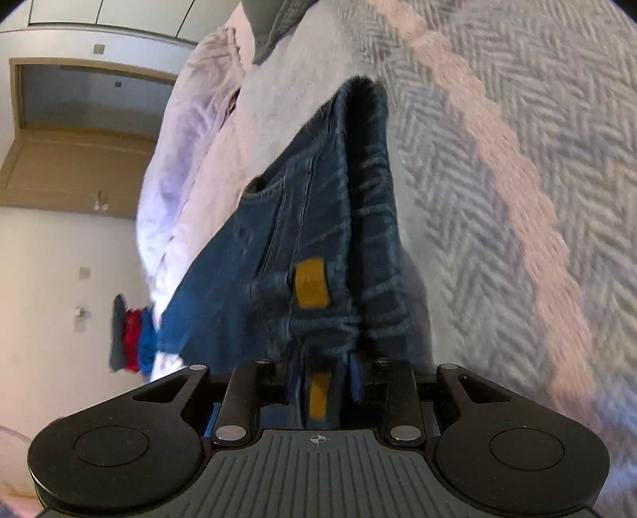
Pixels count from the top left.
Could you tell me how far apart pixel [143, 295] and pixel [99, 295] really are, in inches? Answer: 13.8 in.
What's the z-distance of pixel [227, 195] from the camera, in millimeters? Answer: 351 mm.
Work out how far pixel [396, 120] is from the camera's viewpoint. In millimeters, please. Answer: 134 mm.
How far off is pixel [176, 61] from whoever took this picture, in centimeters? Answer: 144.1 cm.
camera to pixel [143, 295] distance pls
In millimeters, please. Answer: 1887 mm.
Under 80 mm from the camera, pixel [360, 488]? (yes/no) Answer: Yes.
